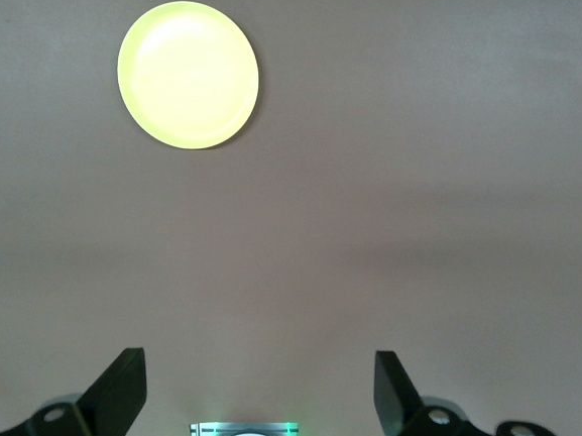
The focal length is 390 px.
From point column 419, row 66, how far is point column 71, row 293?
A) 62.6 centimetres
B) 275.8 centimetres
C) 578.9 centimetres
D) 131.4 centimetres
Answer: A) 62.6 centimetres
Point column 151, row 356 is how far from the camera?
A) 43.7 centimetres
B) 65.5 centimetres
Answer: B) 65.5 centimetres
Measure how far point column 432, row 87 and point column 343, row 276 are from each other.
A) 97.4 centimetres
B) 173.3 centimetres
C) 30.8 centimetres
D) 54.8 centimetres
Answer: C) 30.8 centimetres
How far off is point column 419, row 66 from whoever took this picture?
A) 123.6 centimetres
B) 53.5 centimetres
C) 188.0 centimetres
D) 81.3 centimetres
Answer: B) 53.5 centimetres
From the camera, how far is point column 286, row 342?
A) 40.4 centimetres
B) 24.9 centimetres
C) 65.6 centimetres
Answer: C) 65.6 centimetres
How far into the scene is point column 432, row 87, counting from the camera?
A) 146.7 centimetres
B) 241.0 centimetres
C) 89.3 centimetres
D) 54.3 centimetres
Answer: D) 54.3 centimetres
